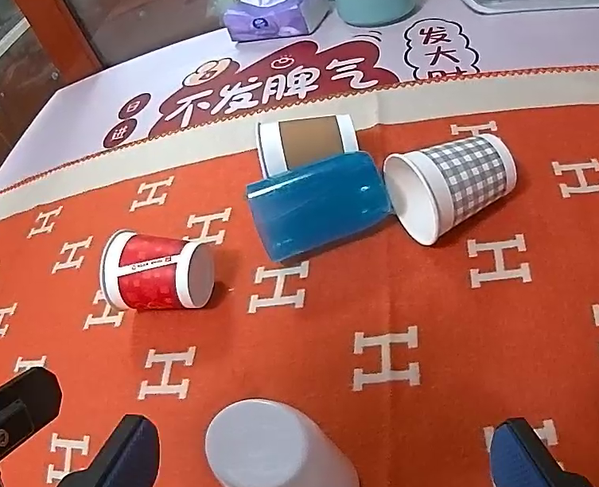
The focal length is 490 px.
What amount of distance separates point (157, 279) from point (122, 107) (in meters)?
0.46

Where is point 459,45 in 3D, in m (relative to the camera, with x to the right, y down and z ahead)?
(0.199, -0.257, 0.566)

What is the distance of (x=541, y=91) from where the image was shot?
46.5 centimetres

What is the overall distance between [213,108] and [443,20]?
13.45 inches

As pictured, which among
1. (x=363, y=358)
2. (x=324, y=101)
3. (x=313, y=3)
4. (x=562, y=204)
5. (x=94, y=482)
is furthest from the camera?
(x=313, y=3)

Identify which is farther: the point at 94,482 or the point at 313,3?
the point at 313,3

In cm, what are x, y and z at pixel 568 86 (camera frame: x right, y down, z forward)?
(29.0, -18.1, 45.9)

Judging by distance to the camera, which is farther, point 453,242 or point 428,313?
point 453,242

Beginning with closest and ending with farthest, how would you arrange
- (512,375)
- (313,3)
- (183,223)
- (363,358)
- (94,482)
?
(94,482), (512,375), (363,358), (183,223), (313,3)

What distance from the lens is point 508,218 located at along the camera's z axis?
37.2cm

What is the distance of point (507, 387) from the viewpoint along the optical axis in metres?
0.29

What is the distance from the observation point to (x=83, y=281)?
481mm

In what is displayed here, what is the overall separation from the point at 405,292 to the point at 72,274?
0.36 m

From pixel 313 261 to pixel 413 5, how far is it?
0.46 metres

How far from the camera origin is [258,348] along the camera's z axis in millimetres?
365

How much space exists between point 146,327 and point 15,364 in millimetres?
173

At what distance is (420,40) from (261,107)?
0.23m

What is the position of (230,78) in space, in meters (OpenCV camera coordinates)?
(-0.100, -0.238, 0.669)

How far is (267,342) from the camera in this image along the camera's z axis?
1.202 feet

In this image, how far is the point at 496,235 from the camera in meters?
0.36

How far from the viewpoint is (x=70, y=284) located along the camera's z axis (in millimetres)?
484

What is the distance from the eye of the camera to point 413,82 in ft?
1.74

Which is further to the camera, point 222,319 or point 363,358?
point 222,319
